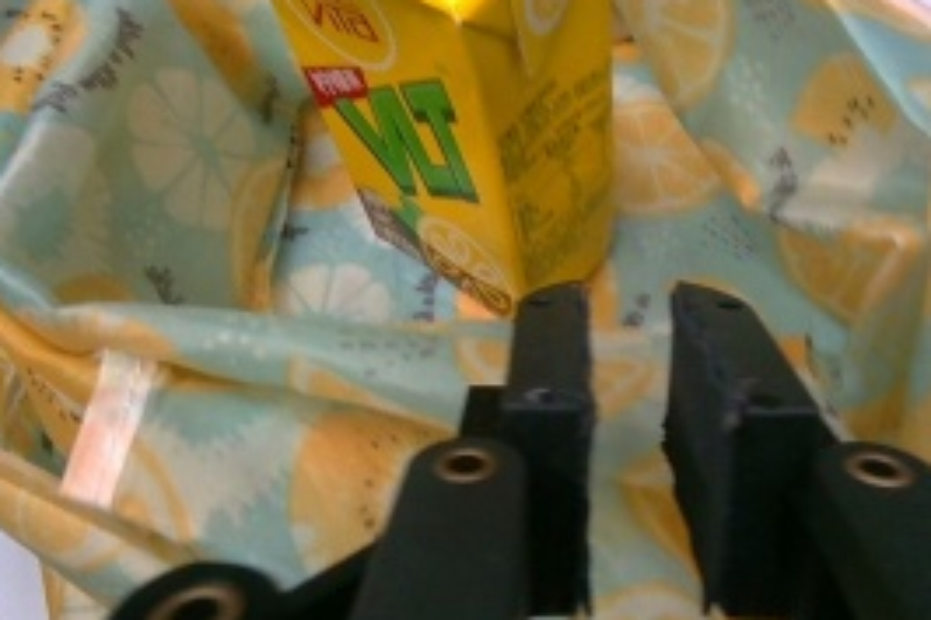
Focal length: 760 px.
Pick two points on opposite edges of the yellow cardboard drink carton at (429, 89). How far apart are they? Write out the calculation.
Physical size ≈ 7.1 cm
Opposite edges: (314, 93), (611, 85)
Apparent size = √((611 − 314)² + (93 − 85)²) = 297 px
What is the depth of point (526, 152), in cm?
16.0
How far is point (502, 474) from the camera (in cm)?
6.8
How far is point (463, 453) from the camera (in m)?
0.07
